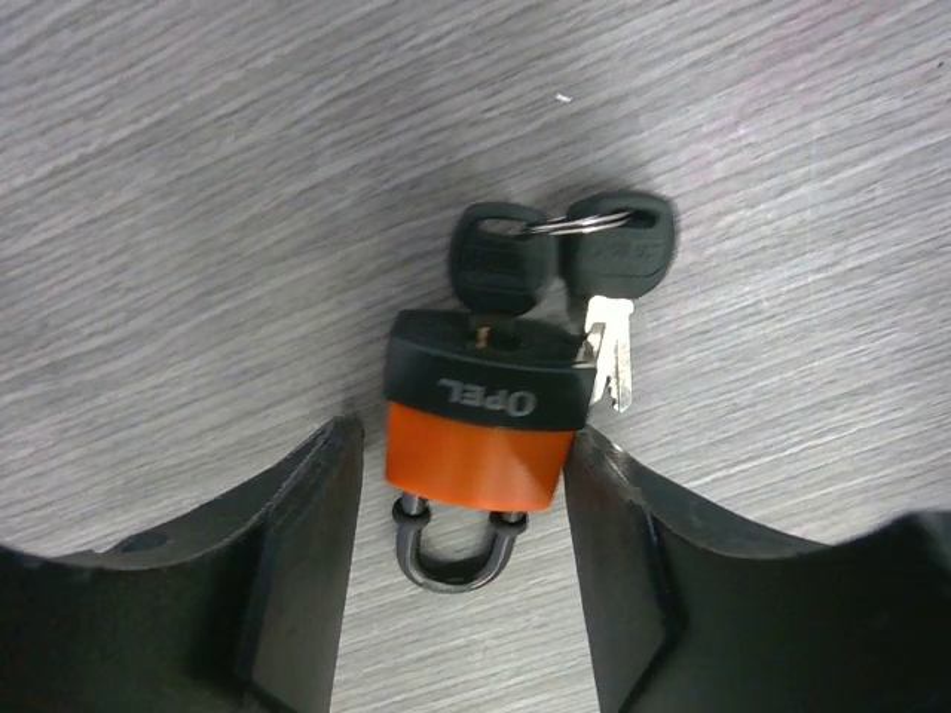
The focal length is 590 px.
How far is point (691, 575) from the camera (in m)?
0.066
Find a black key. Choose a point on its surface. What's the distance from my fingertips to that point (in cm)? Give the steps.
Where the fingertips would meet: pixel (463, 431), depth ≈ 14.9 cm
Black key: pixel (502, 268), depth ≈ 12.5 cm
Forward = object depth - fingertip depth = 12.5 - 14.9 = -2.4 cm
Right of the fingertips ≈ 0.9 cm
Down from the fingertips ≈ -3.8 cm
Total distance = √(forward² + right² + down²) = √((-2.4)² + 0.9² + (-3.8)²) = 4.6 cm
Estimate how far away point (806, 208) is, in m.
0.130
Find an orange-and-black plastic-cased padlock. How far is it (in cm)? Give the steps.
Location: (486, 400)
Opposite edges: (390, 402), (584, 424)
Size in the image = √((584 - 390)² + (424 - 402)²) = 195 px
Actual size ≈ 4.2 cm
Depth = focal length × actual size / size in the image = 590 × 4.2 / 195 = 12.7 cm
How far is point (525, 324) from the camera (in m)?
0.138
